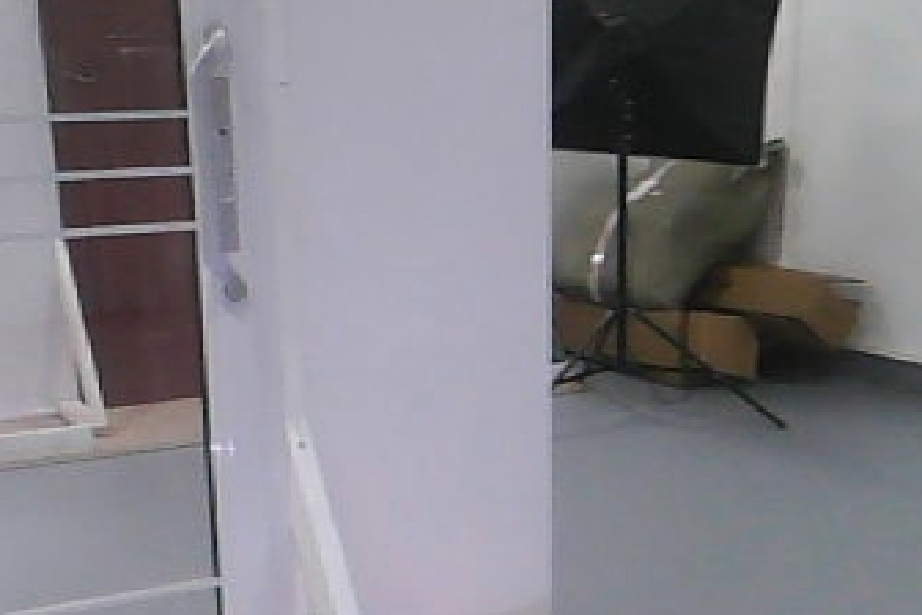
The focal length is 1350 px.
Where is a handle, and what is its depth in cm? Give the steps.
Position in the image: (209, 75)
Endpoints: (207, 31), (225, 297)
Size in pixels = √((225 - 207)² + (297 - 31)²) = 267 px
Physical size ≈ 31.9 cm
Depth = focal length · physical size / size in pixels = 1350 · 31.9 / 267 = 161.3 cm
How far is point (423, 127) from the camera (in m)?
1.79
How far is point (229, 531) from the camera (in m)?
1.77
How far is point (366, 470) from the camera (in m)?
1.85
